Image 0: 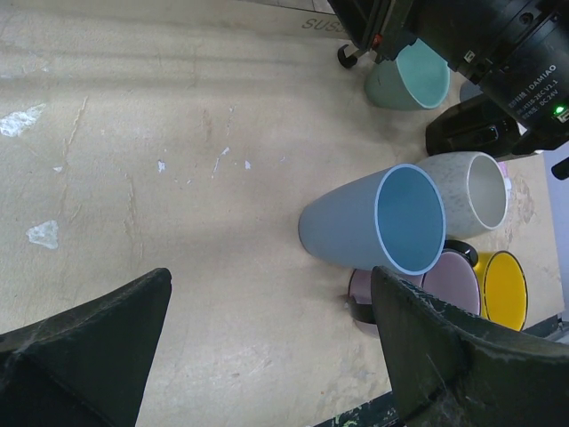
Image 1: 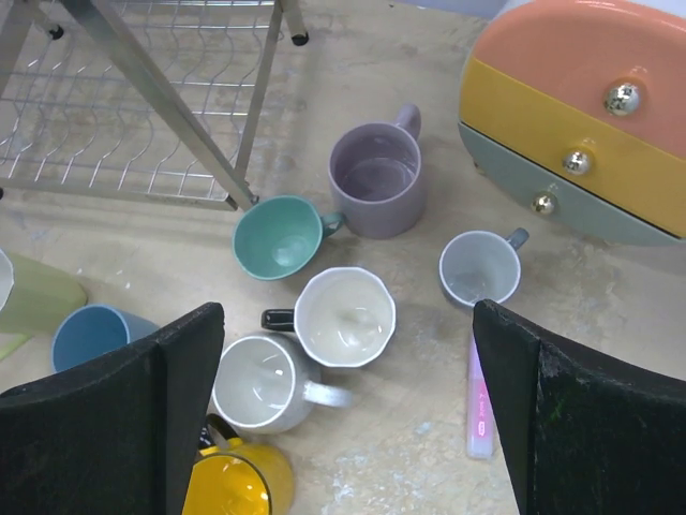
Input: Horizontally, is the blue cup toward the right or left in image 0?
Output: right
